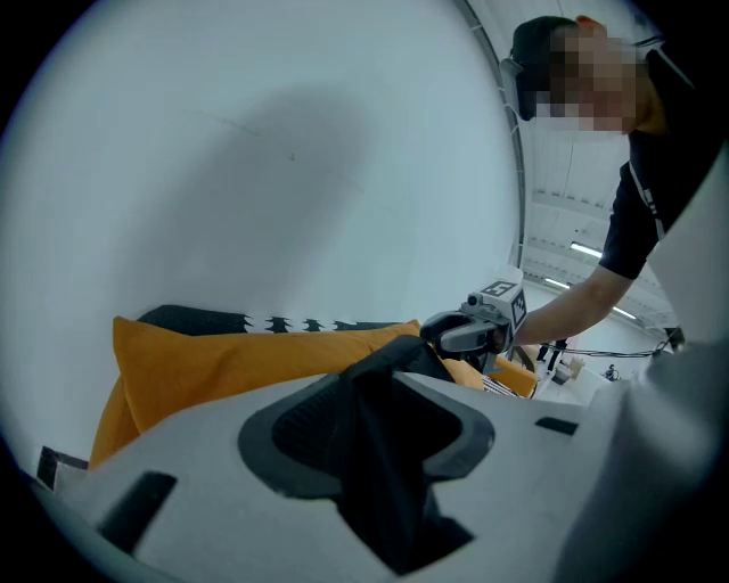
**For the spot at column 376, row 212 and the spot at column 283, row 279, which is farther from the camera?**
the spot at column 376, row 212

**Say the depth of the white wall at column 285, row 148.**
21.9 cm

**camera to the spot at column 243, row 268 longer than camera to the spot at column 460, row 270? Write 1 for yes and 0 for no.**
0

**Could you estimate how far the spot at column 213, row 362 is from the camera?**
13.0 cm

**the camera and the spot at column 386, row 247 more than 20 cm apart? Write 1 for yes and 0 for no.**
1

